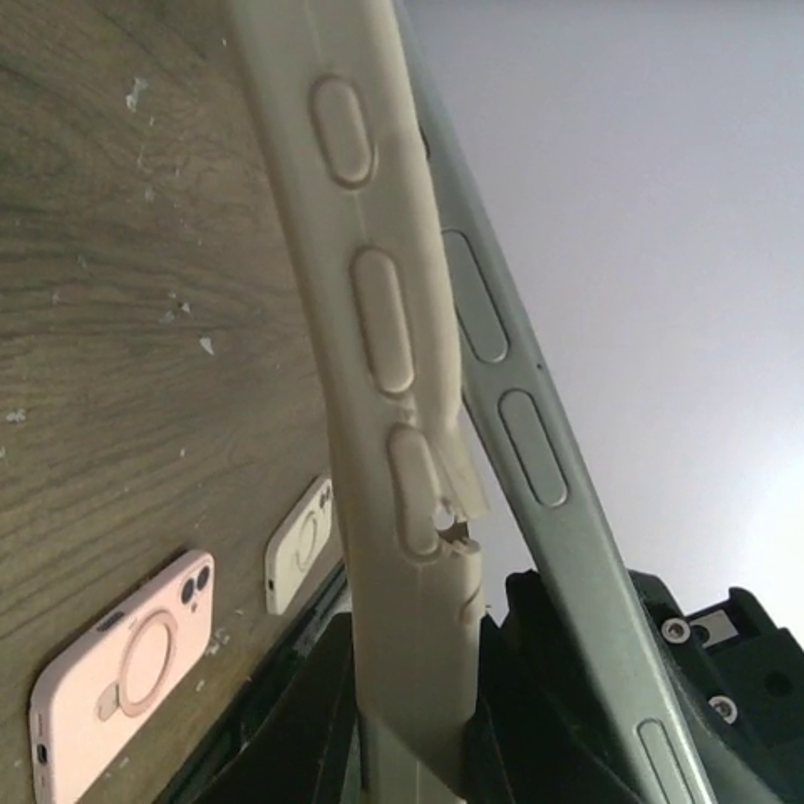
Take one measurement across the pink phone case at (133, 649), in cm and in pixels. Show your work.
Real span ≈ 14.9 cm
Edges: (34, 767), (211, 558)
Span in pixels = √((211 - 34)² + (767 - 558)²) = 274 px
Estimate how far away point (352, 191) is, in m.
0.059
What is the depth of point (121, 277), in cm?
32.2
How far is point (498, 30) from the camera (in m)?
0.794
